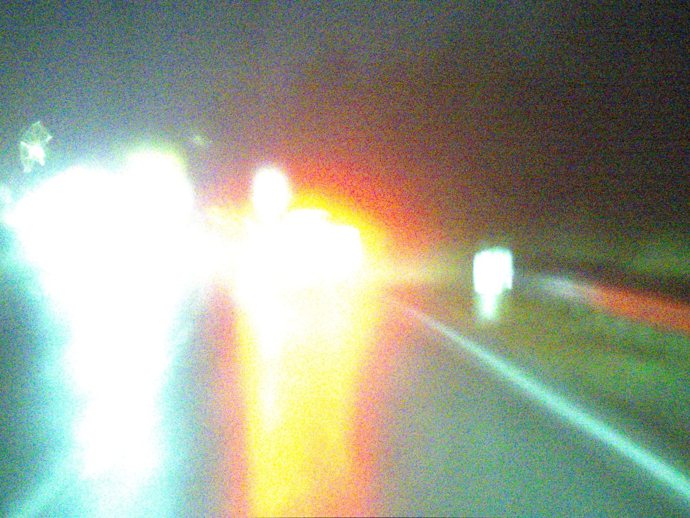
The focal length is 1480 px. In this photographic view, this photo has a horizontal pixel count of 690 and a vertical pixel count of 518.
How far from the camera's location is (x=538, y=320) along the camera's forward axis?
2306 cm

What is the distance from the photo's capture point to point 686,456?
991 centimetres

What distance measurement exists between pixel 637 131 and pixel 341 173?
153 feet

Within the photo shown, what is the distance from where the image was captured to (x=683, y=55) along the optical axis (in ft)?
98.8

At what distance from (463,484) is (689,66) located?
24.4 metres

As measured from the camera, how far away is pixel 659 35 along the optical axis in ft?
99.5

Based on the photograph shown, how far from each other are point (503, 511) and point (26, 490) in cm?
278

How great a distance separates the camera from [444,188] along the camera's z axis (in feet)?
182

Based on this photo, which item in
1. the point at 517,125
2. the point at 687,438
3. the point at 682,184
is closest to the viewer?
the point at 687,438

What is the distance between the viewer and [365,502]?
819 centimetres

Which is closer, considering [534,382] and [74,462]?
[74,462]

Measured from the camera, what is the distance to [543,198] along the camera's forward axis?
144 feet

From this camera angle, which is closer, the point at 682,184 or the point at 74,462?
the point at 74,462

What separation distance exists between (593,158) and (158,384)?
91.7 feet

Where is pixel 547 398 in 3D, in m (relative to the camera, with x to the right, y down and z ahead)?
(1.86, 1.27, 13.50)

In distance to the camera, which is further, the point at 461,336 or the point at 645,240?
the point at 645,240

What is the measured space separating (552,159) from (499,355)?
1091 inches

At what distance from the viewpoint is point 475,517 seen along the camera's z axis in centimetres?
770

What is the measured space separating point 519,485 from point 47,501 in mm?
2745

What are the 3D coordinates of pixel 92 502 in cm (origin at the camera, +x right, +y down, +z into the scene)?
(-142, 136, 833)

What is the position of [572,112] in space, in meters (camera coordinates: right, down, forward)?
(6.86, -4.39, 44.33)

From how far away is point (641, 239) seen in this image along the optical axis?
3527cm

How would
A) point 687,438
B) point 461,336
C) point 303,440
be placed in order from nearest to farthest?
point 303,440
point 687,438
point 461,336
